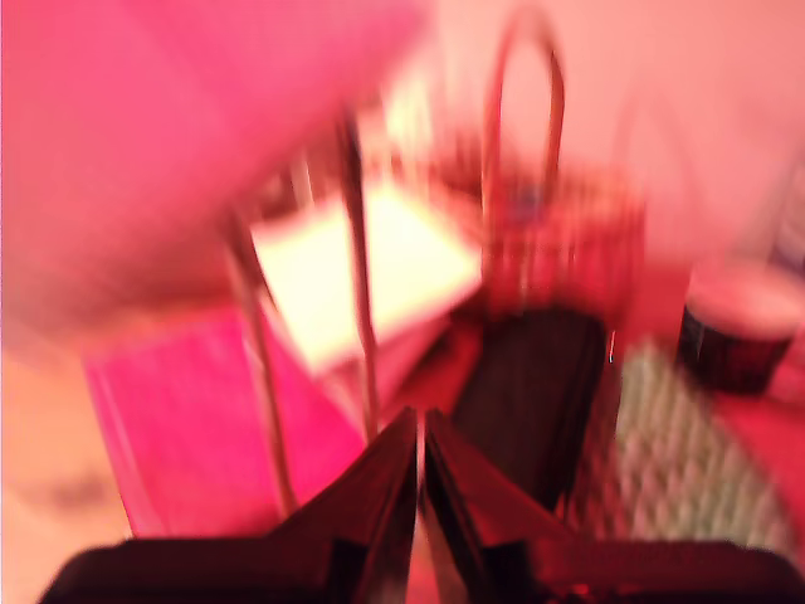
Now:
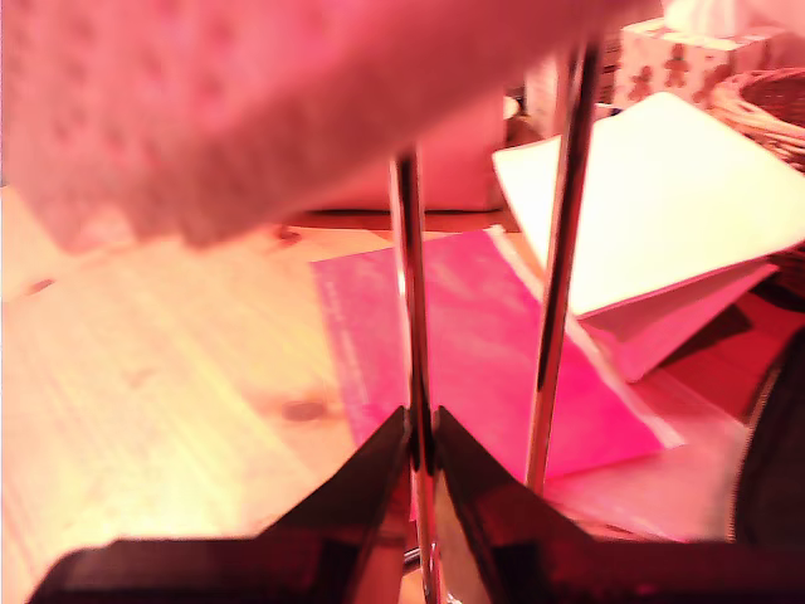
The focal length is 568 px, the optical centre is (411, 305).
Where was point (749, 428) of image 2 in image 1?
hidden
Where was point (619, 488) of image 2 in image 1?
hidden
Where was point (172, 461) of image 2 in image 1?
out of view
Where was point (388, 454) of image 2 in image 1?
on the gripper
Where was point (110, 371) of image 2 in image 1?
out of view
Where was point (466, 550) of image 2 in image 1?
on the gripper
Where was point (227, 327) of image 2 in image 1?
out of view
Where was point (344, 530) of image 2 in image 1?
on the gripper
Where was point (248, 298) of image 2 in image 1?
out of view
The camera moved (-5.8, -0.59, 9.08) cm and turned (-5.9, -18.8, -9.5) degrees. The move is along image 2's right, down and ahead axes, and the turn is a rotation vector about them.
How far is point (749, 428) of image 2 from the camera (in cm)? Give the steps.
In image 1: hidden, so can't triangulate
Depth ≈ 31.4 cm
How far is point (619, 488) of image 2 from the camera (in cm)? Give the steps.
In image 1: hidden, so can't triangulate
Depth ≈ 29.0 cm
